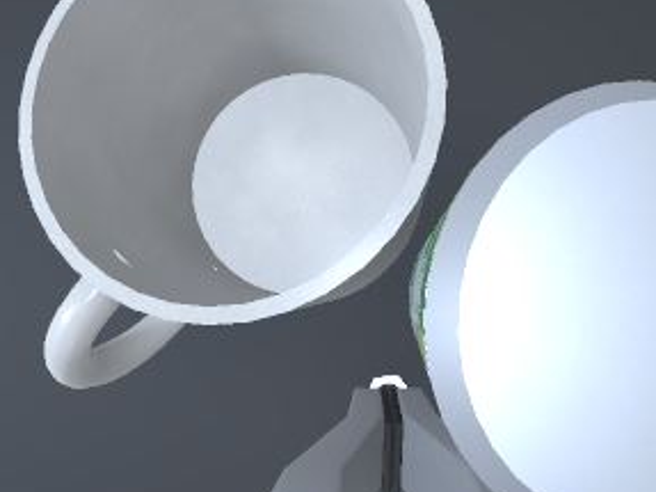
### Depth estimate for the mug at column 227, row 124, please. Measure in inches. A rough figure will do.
I'd estimate 8 inches.

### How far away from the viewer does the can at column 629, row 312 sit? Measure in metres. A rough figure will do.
The can at column 629, row 312 sits about 0.07 metres away.

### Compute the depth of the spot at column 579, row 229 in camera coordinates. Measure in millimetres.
The spot at column 579, row 229 sits about 73 millimetres away.

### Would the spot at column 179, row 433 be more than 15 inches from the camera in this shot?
no

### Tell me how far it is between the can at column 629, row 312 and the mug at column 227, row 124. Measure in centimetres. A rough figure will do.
16 centimetres

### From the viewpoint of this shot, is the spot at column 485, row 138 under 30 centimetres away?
yes

